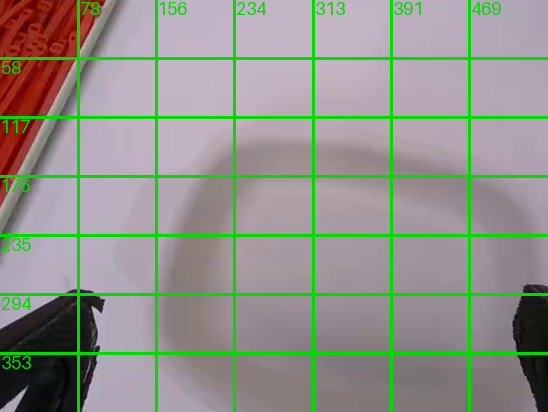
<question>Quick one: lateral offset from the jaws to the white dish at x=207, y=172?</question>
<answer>left by 5.7 centimetres</answer>
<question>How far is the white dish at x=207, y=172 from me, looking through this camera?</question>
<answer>25.2 centimetres</answer>
